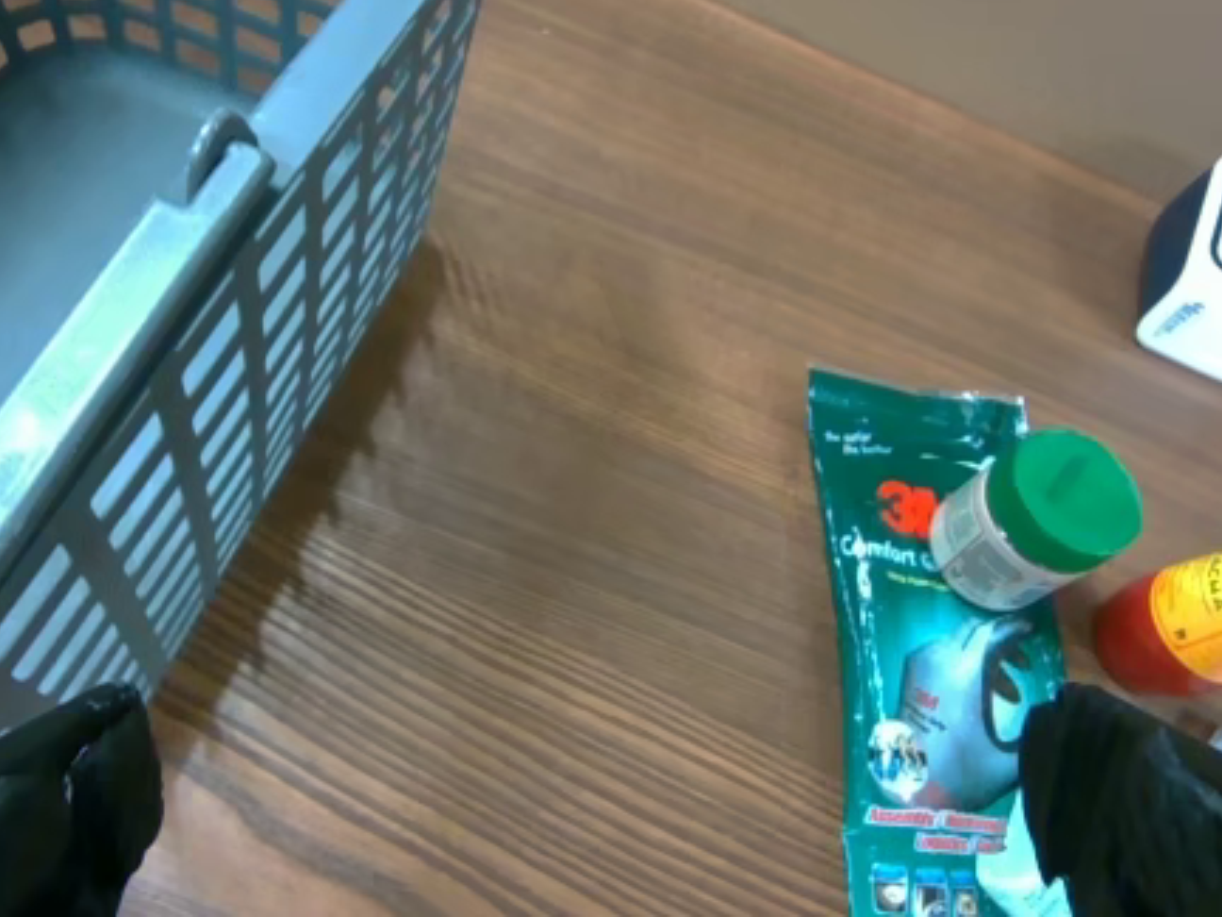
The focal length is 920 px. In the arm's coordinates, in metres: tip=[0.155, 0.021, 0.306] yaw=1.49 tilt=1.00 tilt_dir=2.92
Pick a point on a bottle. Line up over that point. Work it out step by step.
Bottle: at (1217, 618)
Spot straight below the gripper: (419, 887)
Offset right in the image ≈ 0.346 m
Offset up in the image ≈ 0.113 m
Image right, in the arm's axes = (cos(yaw), sin(yaw)) = (cos(1.49), sin(1.49)) = (0.081, 0.997)
Image up, in the arm's axes = (-sin(yaw), cos(yaw)) = (-0.997, 0.081)
Move = offset right × image right + offset up × image up = 0.346 × (0.081, 0.997) + 0.113 × (-0.997, 0.081) = (-0.085, 0.354) m
Goal = tip + move = (0.155, 0.021) + (-0.085, 0.354) = (0.070, 0.375) m
Distance to move = √((-0.085)² + 0.354²) = 0.364 m
Lined up before the move (within 0.02 m)? 0.364 ≥ 0.02, so no
